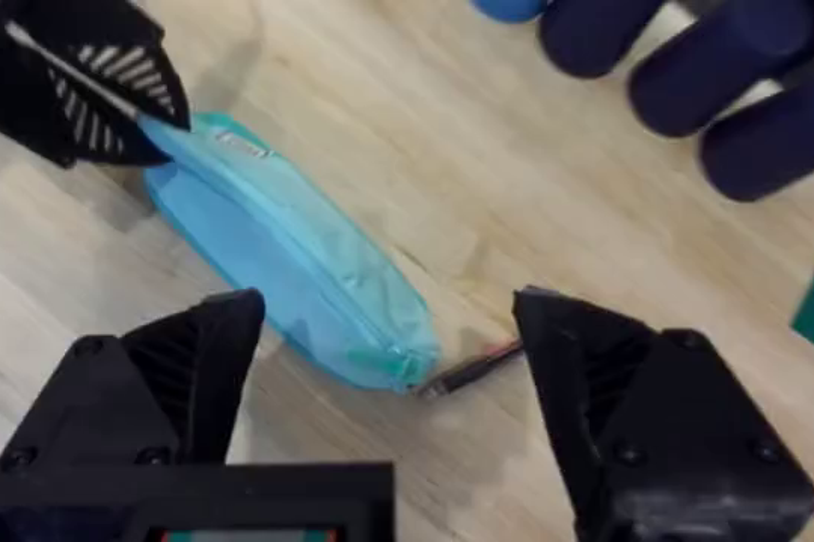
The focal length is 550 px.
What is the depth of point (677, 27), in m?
0.458
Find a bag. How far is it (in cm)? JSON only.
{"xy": [296, 271], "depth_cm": 31.5}
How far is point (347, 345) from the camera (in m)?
0.309
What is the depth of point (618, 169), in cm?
43.2
